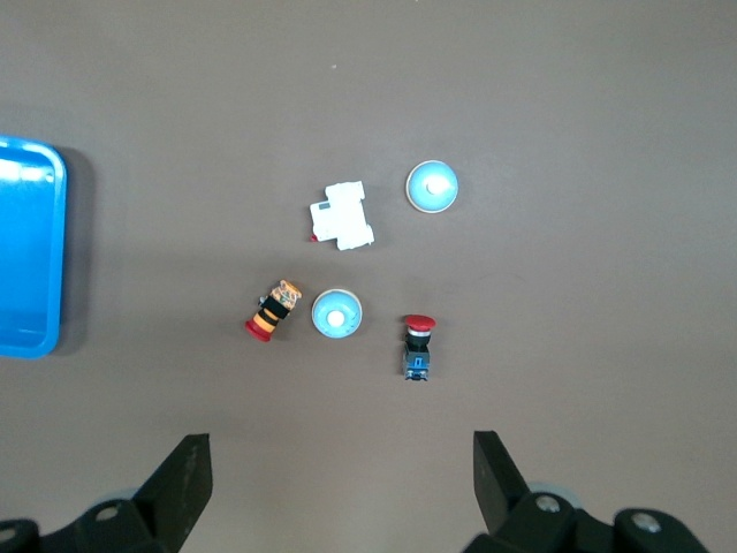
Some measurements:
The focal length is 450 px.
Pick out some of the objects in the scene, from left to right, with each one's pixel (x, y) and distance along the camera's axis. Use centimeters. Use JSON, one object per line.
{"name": "blue plastic tray", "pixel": [32, 175], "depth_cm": 54.1}
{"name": "orange black toy figure", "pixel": [282, 300], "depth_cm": 55.0}
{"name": "light blue round lid", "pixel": [336, 313], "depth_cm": 54.1}
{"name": "white plastic toy", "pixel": [341, 217], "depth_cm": 53.0}
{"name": "blue toy figure", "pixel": [417, 362], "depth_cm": 55.9}
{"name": "light blue round lid", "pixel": [432, 186], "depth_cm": 52.4}

